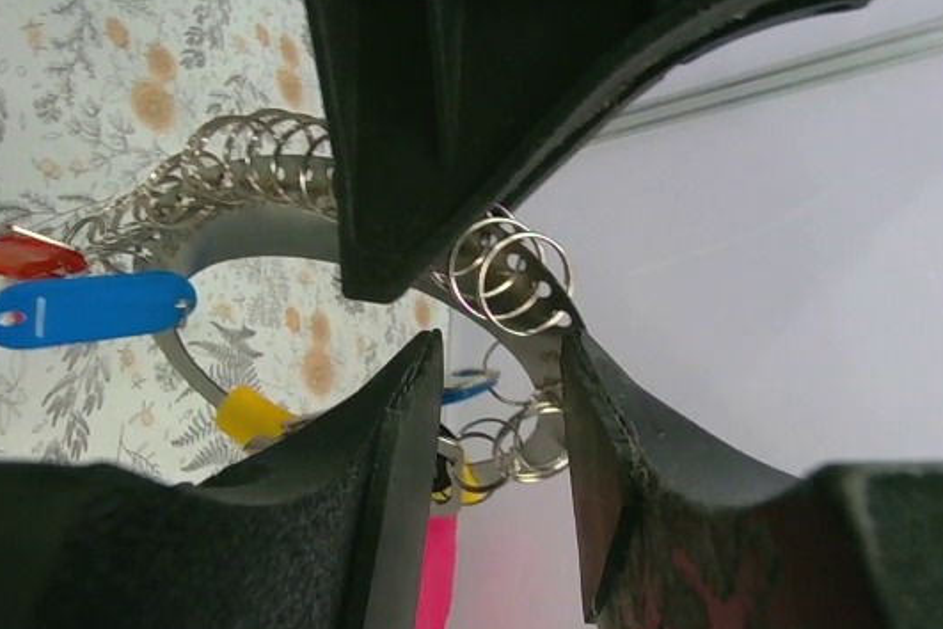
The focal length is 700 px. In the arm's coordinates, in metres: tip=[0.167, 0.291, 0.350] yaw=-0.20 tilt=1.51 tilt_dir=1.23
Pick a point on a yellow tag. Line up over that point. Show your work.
Yellow tag: at (245, 414)
Where the gripper would land: left of the picture
Error right in the picture ≈ 0.016 m
Error up in the picture ≈ 0.001 m
Picture right, in the arm's axes = (cos(yaw), sin(yaw)) = (cos(-0.20), sin(-0.20)) = (0.980, -0.199)
Picture up, in the arm's axes = (-sin(yaw), cos(yaw)) = (0.199, 0.980)
Move = error right × picture right + error up × picture up = 0.016 × (0.980, -0.199) + 0.001 × (0.199, 0.980) = (0.016, -0.002) m
Target = tip + move = (0.167, 0.291) + (0.016, -0.002) = (0.183, 0.289) m
Length of the move = √(0.016² + (-0.002)²) = 0.016 m
Already lined up (within 0.02 m)? 0.016 < 0.02, so yes
